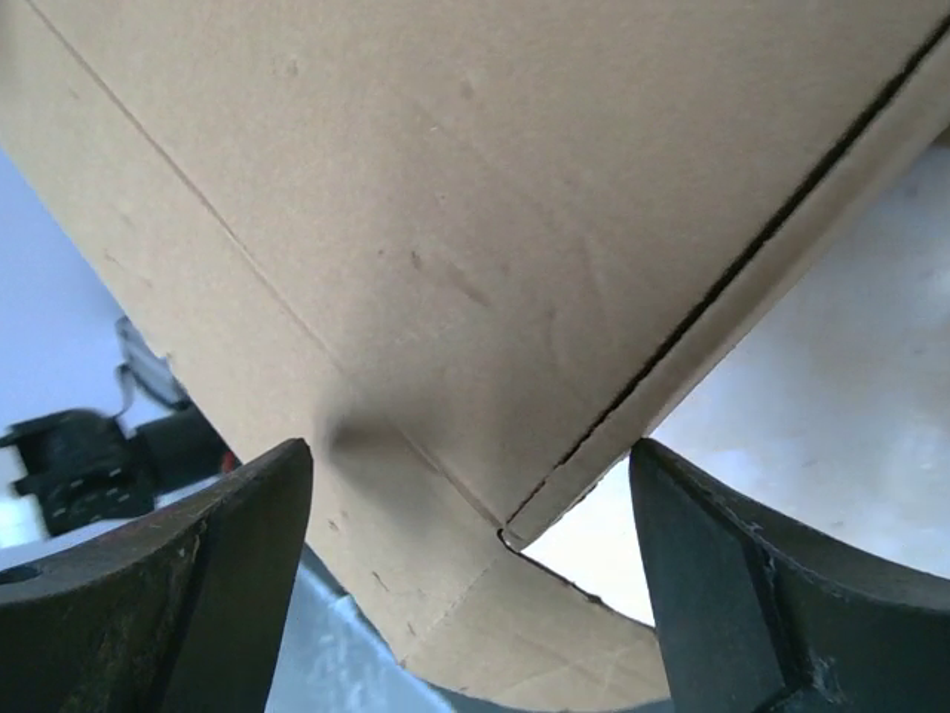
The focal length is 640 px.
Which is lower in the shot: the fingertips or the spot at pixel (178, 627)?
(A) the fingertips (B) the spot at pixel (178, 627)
B
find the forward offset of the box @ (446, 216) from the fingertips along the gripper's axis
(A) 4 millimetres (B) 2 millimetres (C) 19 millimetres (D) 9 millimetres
C
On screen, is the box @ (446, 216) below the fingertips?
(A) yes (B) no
B
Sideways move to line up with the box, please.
Left 4 millimetres.
